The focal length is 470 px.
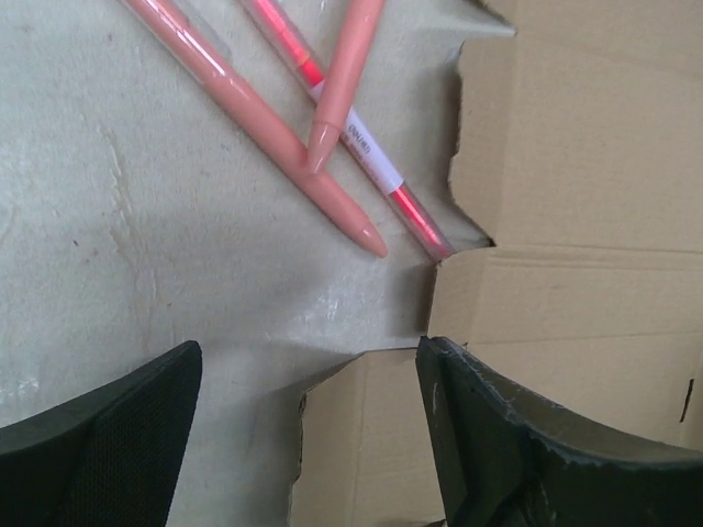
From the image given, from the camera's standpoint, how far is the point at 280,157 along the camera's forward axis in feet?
0.53

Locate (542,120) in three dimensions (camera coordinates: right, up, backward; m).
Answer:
(0.085, 0.064, -0.212)

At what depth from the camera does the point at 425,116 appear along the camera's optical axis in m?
0.19

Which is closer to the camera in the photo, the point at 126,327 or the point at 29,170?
the point at 29,170

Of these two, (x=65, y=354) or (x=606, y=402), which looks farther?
(x=606, y=402)

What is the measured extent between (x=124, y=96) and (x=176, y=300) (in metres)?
0.07

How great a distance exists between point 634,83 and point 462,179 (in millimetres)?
111

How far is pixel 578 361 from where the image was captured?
0.844 ft

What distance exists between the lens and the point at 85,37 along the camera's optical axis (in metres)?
0.14

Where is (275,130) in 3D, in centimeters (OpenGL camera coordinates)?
(-2.6, 4.5, -15.9)

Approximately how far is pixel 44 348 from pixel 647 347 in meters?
0.30

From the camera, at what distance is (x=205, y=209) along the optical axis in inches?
6.46

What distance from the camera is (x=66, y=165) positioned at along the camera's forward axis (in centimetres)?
14.5

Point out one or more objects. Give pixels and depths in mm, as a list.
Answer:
- box (616, 165): 236 mm

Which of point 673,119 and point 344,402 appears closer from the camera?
point 344,402

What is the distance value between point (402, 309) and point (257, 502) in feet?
0.33

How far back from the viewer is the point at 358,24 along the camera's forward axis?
0.514 feet

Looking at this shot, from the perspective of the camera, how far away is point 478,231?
0.699 feet
